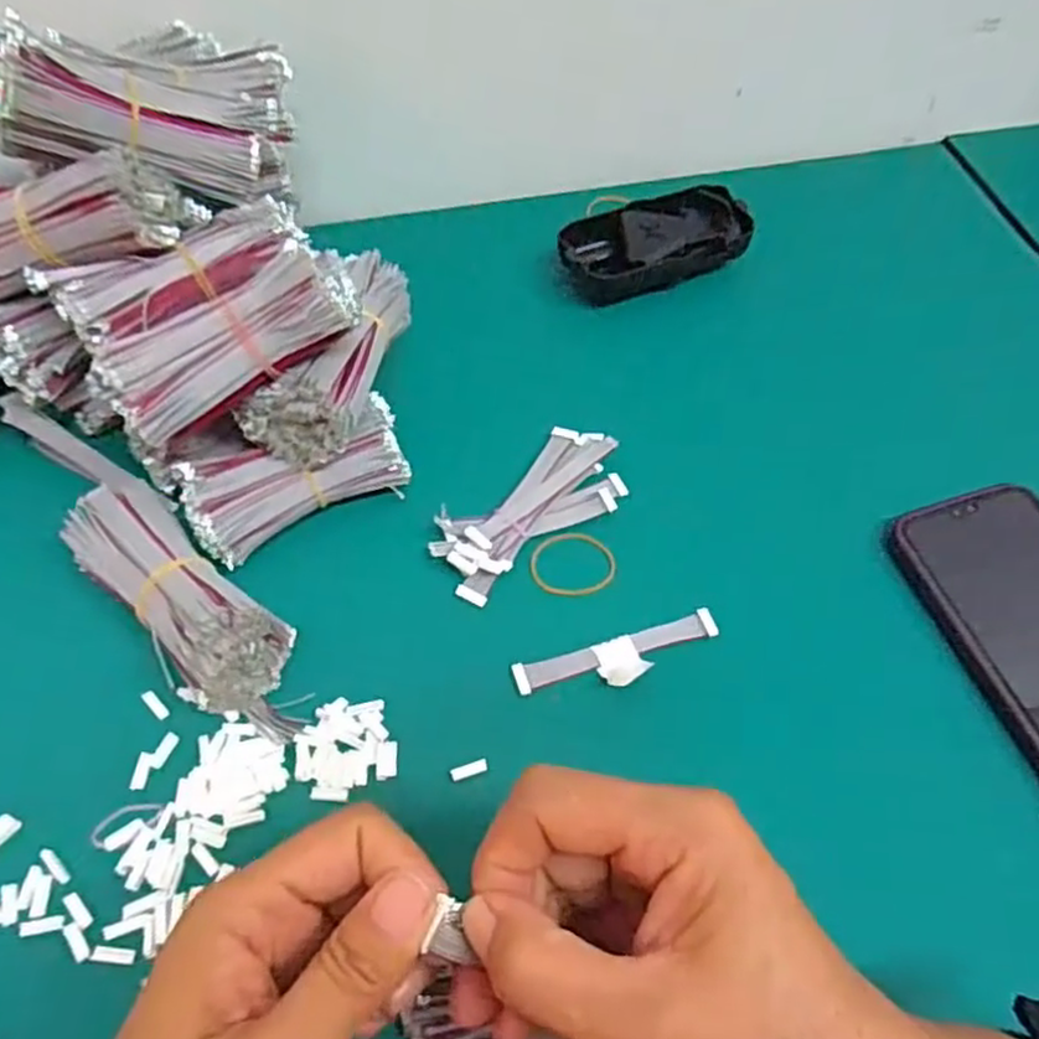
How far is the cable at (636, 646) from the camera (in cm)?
34.5
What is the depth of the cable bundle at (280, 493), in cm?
35.9
